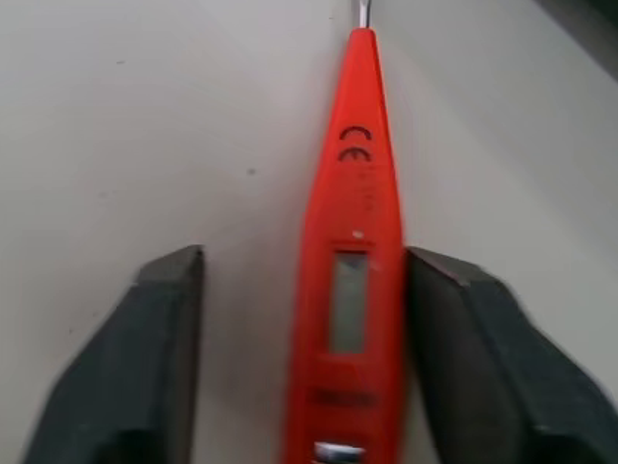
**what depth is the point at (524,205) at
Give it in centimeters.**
Looks like 11 centimeters.

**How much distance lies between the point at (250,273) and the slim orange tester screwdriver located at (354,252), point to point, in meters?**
Straight line: 0.02 meters.

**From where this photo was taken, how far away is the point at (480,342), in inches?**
Approximately 3 inches.

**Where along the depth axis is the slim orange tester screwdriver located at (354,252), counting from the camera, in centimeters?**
I'd estimate 9 centimeters.

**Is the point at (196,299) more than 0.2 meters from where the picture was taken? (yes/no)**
No

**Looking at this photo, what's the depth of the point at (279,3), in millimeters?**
About 119 millimeters.

